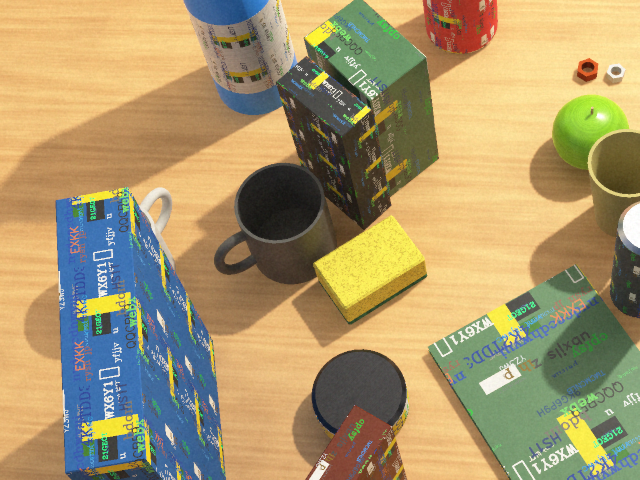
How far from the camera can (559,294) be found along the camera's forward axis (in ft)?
3.969

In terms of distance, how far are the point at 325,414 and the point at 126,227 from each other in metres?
0.292

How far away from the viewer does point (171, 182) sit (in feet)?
4.382

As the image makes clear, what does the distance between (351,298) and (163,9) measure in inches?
16.94

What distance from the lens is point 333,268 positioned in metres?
1.222

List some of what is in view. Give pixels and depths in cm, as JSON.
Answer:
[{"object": "box", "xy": [336, 141], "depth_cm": 114.6}, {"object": "mug", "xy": [280, 216], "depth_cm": 129.5}]

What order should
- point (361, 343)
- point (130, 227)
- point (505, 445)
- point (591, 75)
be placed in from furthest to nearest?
point (591, 75) > point (361, 343) > point (505, 445) > point (130, 227)

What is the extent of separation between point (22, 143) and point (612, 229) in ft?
2.000

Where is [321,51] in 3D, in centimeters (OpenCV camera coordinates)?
(0.1, -16.6, 116.8)

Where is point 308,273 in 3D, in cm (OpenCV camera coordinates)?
(-1.1, 3.2, 125.0)

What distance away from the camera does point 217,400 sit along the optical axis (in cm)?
121.4

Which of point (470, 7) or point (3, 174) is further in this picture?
point (3, 174)

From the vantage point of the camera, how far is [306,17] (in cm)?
140.5

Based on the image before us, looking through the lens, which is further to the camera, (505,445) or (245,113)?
(245,113)

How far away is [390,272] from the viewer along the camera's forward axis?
3.977ft

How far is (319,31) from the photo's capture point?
1178mm

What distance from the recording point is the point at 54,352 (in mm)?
1267

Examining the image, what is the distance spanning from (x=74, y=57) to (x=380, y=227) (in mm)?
416
